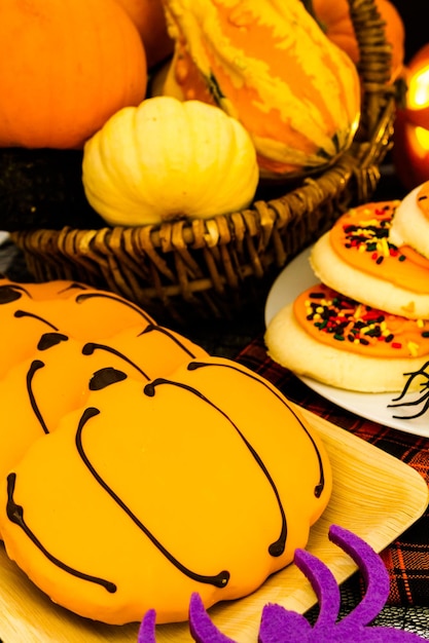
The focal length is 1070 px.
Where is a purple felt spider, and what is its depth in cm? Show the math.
Pixel: (328, 605)
Opposite edges: (139, 638), (388, 591)
Size in pixels = √((388 − 139)² + (638 − 591)²) = 253 px
Physical size ≈ 8.2 cm
Distance = focal length × physical size ÷ size in pixels = 1070 × 8.2 ÷ 253 = 34.7 cm
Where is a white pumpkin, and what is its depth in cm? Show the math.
Pixel: (169, 164)
Opposite edges: (82, 171), (255, 156)
Size in pixels = √((255 − 82)² + (171 − 156)²) = 174 px
Physical size ≈ 7.9 cm
Distance = focal length × physical size ÷ size in pixels = 1070 × 7.9 ÷ 174 = 48.6 cm
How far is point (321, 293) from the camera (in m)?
0.49
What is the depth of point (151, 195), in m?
0.48
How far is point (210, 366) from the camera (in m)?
0.40
